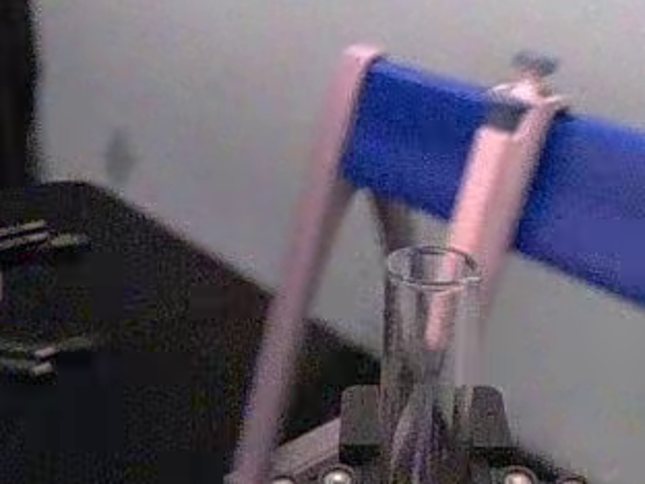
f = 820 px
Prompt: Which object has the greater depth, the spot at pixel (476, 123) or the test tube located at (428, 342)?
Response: The spot at pixel (476, 123)

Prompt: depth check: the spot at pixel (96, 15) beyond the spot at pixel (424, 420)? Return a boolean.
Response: True

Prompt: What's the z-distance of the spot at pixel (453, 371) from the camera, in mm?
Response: 142 millimeters

